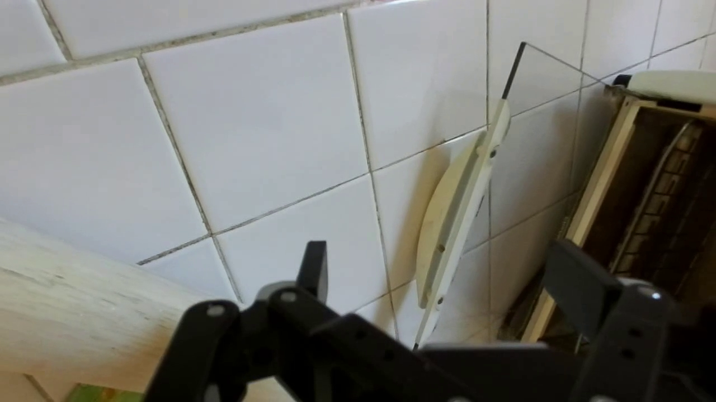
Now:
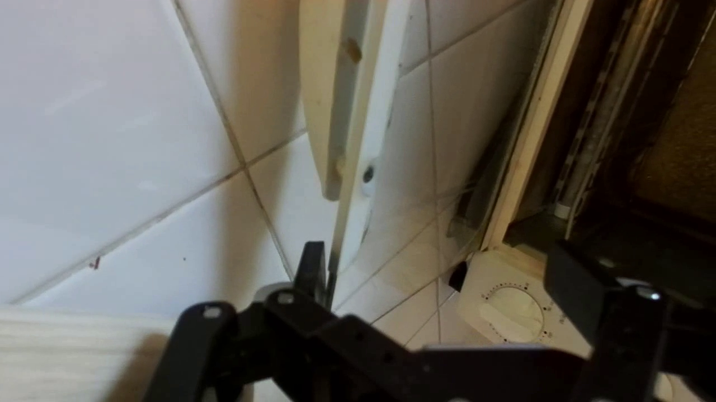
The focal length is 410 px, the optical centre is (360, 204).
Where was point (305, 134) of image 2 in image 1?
[415, 279]
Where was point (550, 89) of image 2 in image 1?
hidden
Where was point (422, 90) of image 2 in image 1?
[483, 255]
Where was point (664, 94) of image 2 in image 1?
[688, 257]
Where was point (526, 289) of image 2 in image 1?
hidden
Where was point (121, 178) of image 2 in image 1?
[346, 295]
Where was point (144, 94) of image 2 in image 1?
[362, 264]
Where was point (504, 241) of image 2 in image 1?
hidden
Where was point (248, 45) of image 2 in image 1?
[402, 244]
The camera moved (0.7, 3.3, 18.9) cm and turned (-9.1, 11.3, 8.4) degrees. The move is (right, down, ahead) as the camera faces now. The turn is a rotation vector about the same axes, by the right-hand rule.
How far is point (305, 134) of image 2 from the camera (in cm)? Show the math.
In image 1: (415, 279)
Lens distortion: small
Corrected for the turn = (415, 279) rotated by (9.1, -11.3, -8.4) degrees = (339, 210)
Parallax in y = 210 - 134 = 76 px
Pixels from centre = 210 - 204 = 6 px
Depth = (focal length * move down - pixels from centre * move ahead) / parallax = (410 * 3.3 - 6 * 18.9) / 76 = (1353 - 113.4) / 76 = 1239.6 / 76 = 16.3 cm
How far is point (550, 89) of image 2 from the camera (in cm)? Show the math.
In image 1: hidden, so can't triangulate
Depth by eye: about 25.6 cm
